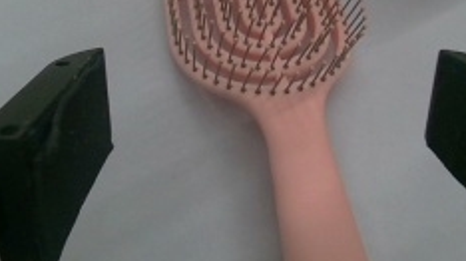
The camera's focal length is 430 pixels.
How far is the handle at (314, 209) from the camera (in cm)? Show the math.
Real span ~ 2.2 cm
Edge pixels: (279, 219), (348, 200)
Span in pixels = sqrt((348 - 279)**2 + (219 - 200)**2) = 72 px
Distance from the camera = focal length * real span / span in pixels = 430 * 2.2 / 72 = 13.1 cm
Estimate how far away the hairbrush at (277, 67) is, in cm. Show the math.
Real span ~ 5.9 cm
Edge pixels: (190, 77), (346, 60)
Span in pixels = sqrt((346 - 190)**2 + (77 - 60)**2) = 157 px
Distance from the camera = focal length * real span / span in pixels = 430 * 5.9 / 157 = 16.2 cm
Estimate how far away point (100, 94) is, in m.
0.10
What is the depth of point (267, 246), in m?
0.15
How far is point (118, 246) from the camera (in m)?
0.14
